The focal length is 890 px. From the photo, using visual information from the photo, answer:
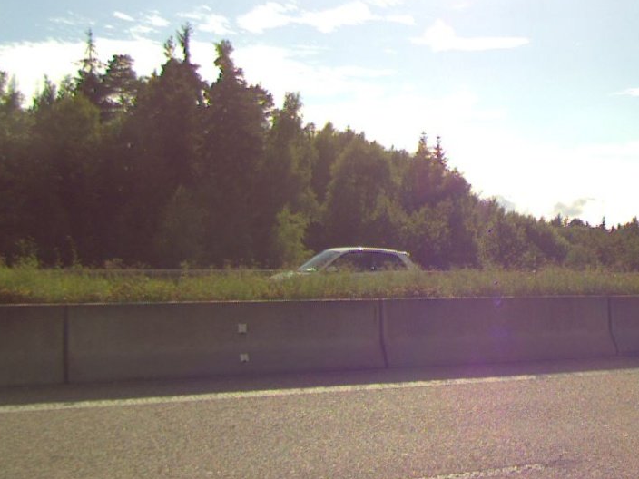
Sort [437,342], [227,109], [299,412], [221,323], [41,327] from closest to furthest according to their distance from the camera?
[299,412]
[41,327]
[221,323]
[437,342]
[227,109]

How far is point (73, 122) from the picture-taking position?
225 feet

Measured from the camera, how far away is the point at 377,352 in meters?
10.8

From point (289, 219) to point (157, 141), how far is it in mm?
10827

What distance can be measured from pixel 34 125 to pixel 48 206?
10.3 m

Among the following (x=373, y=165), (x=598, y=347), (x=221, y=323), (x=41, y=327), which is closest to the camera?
(x=41, y=327)

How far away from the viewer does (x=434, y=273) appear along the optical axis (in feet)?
39.6

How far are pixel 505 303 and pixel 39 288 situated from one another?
5.52 m

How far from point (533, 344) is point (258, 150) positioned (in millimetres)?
66939

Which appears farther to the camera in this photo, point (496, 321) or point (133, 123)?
point (133, 123)

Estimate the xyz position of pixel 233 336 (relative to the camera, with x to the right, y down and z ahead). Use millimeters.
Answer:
(-920, 1045, 10395)

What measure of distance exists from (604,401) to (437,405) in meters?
1.56

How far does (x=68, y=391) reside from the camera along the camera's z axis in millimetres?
9007

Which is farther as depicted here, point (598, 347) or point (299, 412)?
point (598, 347)

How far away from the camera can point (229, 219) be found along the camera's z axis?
223ft

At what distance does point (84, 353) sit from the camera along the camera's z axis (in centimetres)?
984

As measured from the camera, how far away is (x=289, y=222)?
228ft

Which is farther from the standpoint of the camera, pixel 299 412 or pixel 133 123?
pixel 133 123

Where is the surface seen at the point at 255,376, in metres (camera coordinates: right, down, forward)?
(-0.63, 1.38, 9.63)

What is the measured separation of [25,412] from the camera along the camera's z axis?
7.77 metres

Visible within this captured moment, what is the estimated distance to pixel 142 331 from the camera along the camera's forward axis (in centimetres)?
1010

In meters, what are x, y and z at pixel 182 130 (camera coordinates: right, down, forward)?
(-9.89, -7.89, 70.86)

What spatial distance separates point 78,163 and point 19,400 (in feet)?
200
